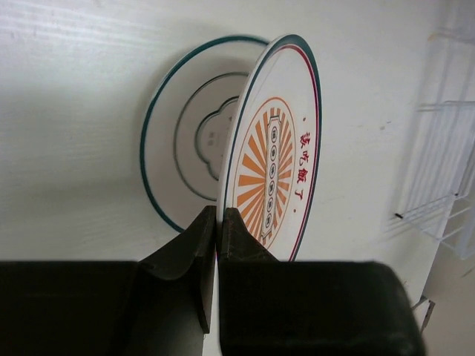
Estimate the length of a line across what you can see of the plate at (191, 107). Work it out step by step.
True size ≈ 16.1 cm
Edges: (161, 216), (220, 37)
Apparent size = sqrt((220 - 161)^2 + (216 - 37)^2) = 188 px
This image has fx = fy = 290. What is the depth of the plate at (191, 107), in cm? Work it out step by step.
Distance from the camera = focal length * true size / apparent size = 290 * 16.1 / 188 = 24.8 cm
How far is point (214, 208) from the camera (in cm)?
14.5
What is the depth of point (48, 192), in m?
0.20
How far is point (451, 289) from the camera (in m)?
0.77
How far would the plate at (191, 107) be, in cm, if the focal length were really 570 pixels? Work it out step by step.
Distance from the camera = focal length * true size / apparent size = 570 * 16.1 / 188 = 48.8 cm
